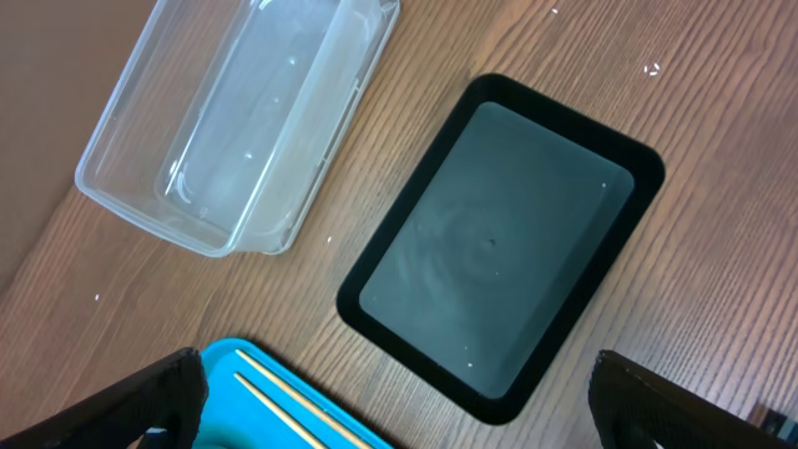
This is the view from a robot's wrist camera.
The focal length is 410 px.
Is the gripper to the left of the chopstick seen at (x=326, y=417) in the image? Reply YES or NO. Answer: NO.
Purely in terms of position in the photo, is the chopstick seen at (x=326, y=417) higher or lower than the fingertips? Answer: Lower.
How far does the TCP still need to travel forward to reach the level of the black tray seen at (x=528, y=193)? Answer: 29 centimetres.
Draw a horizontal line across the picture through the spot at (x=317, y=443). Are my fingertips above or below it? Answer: Above.
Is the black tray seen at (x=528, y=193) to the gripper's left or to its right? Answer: Right.
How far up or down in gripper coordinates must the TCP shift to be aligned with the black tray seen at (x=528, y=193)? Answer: Down by 6 centimetres.
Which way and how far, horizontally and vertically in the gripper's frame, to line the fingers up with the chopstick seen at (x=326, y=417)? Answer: Left by 7 centimetres, down by 26 centimetres.
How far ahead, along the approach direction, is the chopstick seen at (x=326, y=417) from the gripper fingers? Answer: 21 centimetres.
